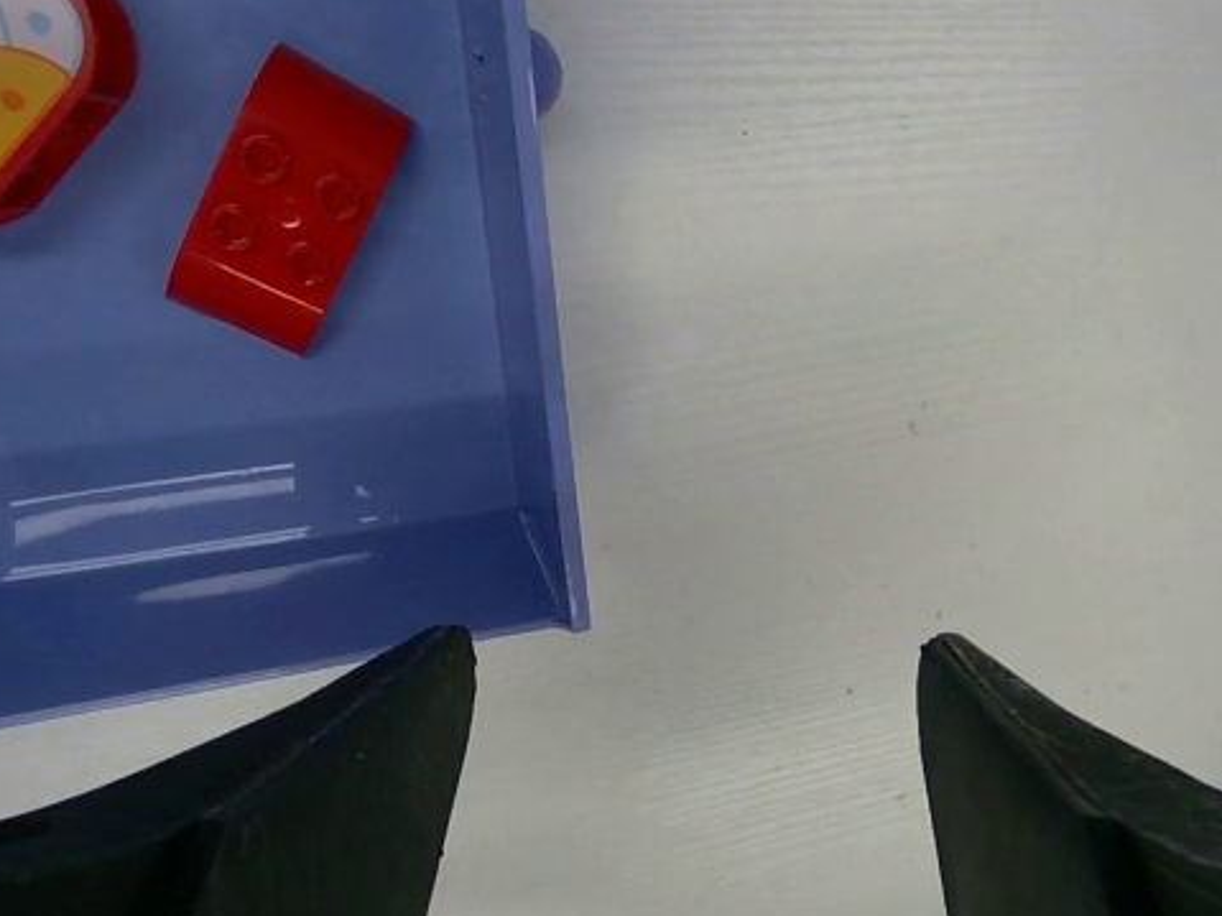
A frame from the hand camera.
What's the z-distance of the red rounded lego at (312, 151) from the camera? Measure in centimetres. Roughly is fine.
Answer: 21 centimetres.
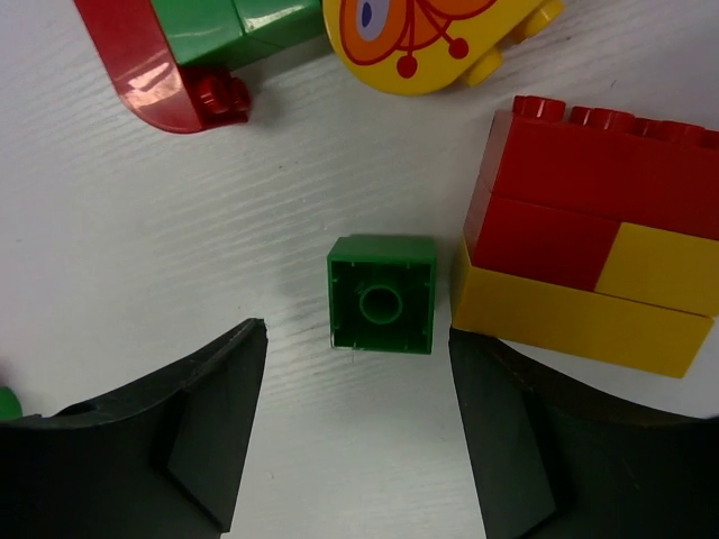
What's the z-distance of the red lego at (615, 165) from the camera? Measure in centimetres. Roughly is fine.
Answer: 10 centimetres.
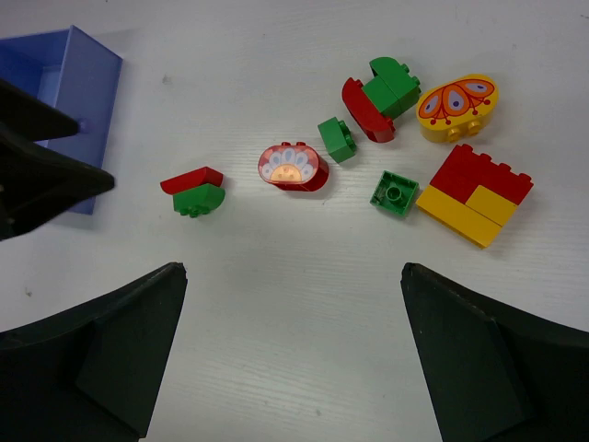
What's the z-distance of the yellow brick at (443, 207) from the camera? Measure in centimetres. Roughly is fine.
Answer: 29 centimetres.
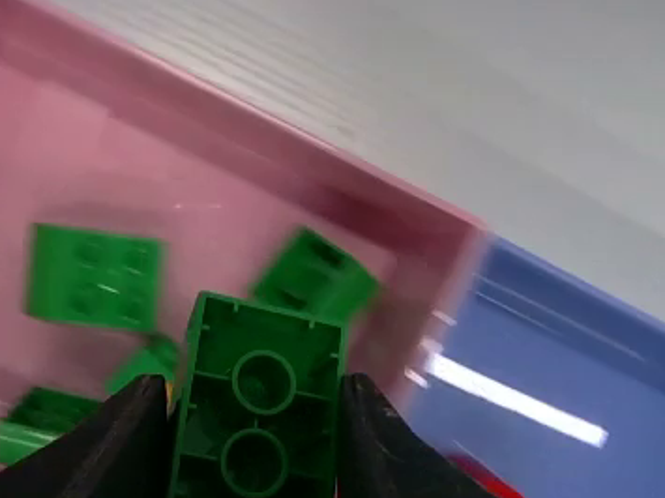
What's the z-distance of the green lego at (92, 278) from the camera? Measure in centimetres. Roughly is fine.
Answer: 24 centimetres.
